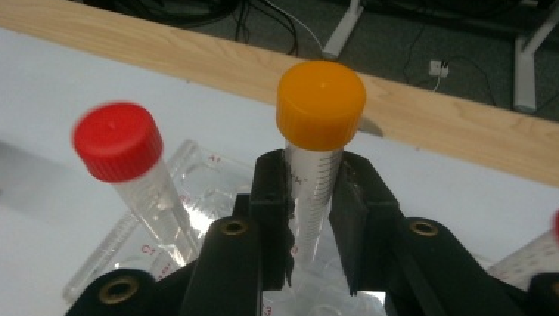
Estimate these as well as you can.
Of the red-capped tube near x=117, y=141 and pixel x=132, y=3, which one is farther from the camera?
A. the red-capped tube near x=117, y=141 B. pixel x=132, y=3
B
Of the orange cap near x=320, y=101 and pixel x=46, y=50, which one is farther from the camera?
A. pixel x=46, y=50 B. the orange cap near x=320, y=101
A
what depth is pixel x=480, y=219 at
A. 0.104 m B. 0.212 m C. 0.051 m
B
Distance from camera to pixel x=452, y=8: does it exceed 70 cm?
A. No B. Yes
B
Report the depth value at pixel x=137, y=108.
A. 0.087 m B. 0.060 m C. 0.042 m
A
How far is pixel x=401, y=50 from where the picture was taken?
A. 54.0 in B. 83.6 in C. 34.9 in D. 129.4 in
A
